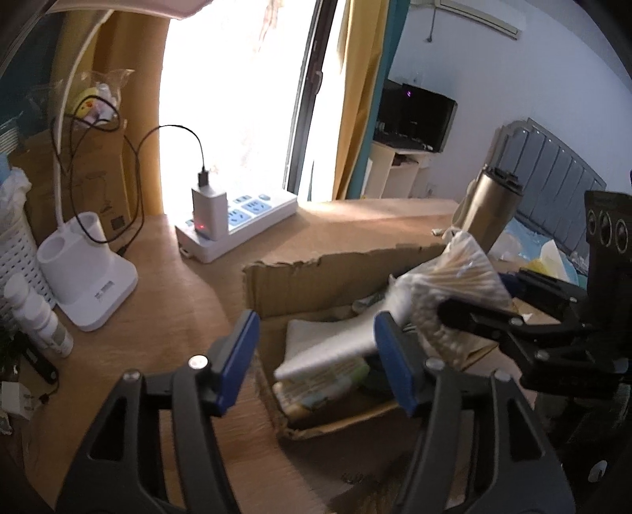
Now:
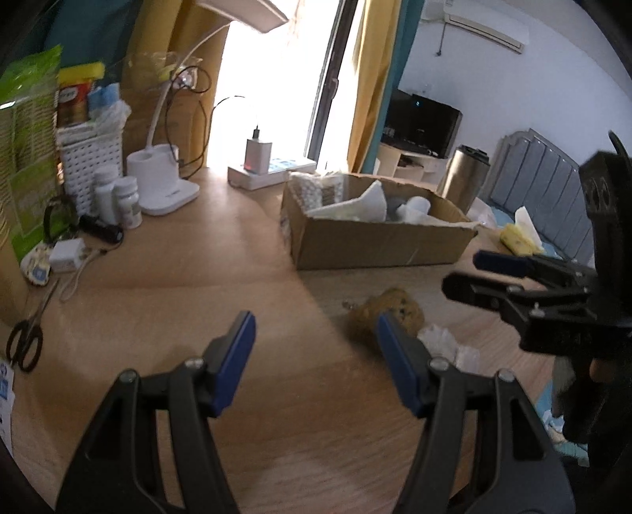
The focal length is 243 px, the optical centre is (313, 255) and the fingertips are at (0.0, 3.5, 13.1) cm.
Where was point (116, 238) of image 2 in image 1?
[51, 378]
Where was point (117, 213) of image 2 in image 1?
[43, 342]
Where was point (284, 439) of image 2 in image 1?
out of view
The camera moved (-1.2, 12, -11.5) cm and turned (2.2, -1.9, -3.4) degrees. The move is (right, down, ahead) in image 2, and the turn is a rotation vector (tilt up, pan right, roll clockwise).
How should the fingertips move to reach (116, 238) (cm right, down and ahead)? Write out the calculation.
Match in image 1: (51, 378)
Lens distortion: too large to triangulate
Depth by eye ≈ 21.0 cm
Right of the camera ≈ -22.7 cm
Down from the camera ≈ -1.9 cm
From the fingertips = (right, down, depth) - fingertips = (-22.7, -1.9, 21.0) - (0.0, 3.5, 13.1) = (-22.7, -5.4, 7.9) cm
Would the fingertips close on that exact spot? no
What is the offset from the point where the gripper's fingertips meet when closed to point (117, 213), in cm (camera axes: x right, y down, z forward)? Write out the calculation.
Match in image 1: (43, 342)
Lens distortion: too large to triangulate
Depth by eye ≈ 22.1 cm
Right of the camera ≈ -24.0 cm
Down from the camera ≈ -5.2 cm
From the fingertips = (right, down, depth) - fingertips = (-24.0, -5.2, 22.1) - (0.0, 3.5, 13.1) = (-24.0, -8.7, 9.0) cm
Would the fingertips close on that exact spot? no
